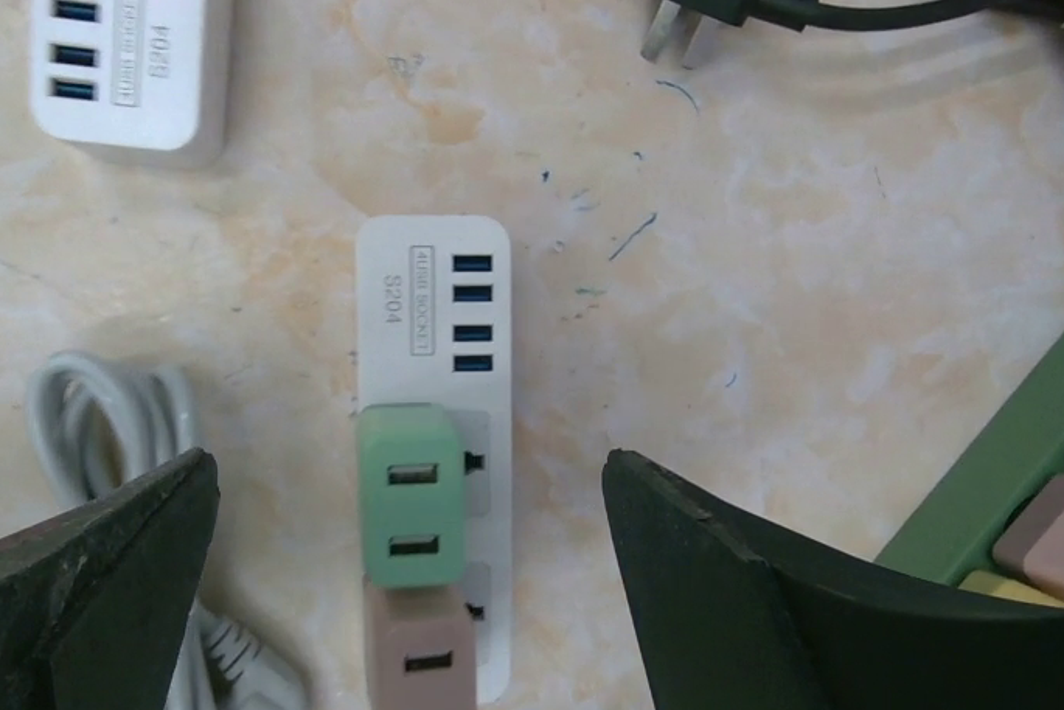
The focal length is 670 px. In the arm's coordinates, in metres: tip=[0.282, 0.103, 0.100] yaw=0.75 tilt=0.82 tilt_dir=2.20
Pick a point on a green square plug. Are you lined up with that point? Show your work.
Green square plug: pixel (410, 451)
Where the gripper would land if lowered vertically: (408, 452)
Gap right in the image ~ 0.001 m
Gap up in the image ~ 0.000 m
Image right, in the arm's axes = (cos(yaw), sin(yaw)) = (cos(0.75), sin(0.75)) = (0.732, 0.682)
Image up, in the arm's axes = (-sin(yaw), cos(yaw)) = (-0.682, 0.732)
Move = gap right * image right + gap up * image up = 0.001 * (0.732, 0.682) + 0.000 * (-0.682, 0.732) = (0.001, 0.001) m
Target = tip + move = (0.282, 0.103) + (0.001, 0.001) = (0.283, 0.104) m
Length of the move = sqrt(0.001**2 + 0.001**2) = 0.001 m
Lined up (within 0.02 m)? 0.001 < 0.02, so yes
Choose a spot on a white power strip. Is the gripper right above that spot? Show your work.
White power strip: pixel (434, 258)
Where the gripper would land if lowered vertically: (408, 452)
Gap right in the image ~ 0.012 m
Gap up in the image ~ 0.051 m
Image right, in the arm's axes = (cos(yaw), sin(yaw)) = (cos(0.75), sin(0.75)) = (0.732, 0.682)
Image up, in the arm's axes = (-sin(yaw), cos(yaw)) = (-0.682, 0.732)
Move = gap right * image right + gap up * image up = 0.012 * (0.732, 0.682) + 0.051 * (-0.682, 0.732) = (-0.026, 0.046) m
Target = tip + move = (0.282, 0.103) + (-0.026, 0.046) = (0.256, 0.149) m
Length of the move = sqrt((-0.026)**2 + 0.046**2) = 0.053 m
Lined up (within 0.02 m)? 0.053 >= 0.02, so no
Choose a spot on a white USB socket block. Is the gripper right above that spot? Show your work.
White USB socket block: pixel (128, 48)
Where the gripper would land if lowered vertically: (408, 452)
Gap right in the image ~ -0.077 m
Gap up in the image ~ 0.110 m
Image right, in the arm's axes = (cos(yaw), sin(yaw)) = (cos(0.75), sin(0.75)) = (0.732, 0.682)
Image up, in the arm's axes = (-sin(yaw), cos(yaw)) = (-0.682, 0.732)
Move = gap right * image right + gap up * image up = -0.077 * (0.732, 0.682) + 0.110 * (-0.682, 0.732) = (-0.131, 0.028) m
Target = tip + move = (0.282, 0.103) + (-0.131, 0.028) = (0.151, 0.131) m
Length of the move = sqrt((-0.131)**2 + 0.028**2) = 0.134 m
Lined up (within 0.02 m)? 0.134 >= 0.02, so no
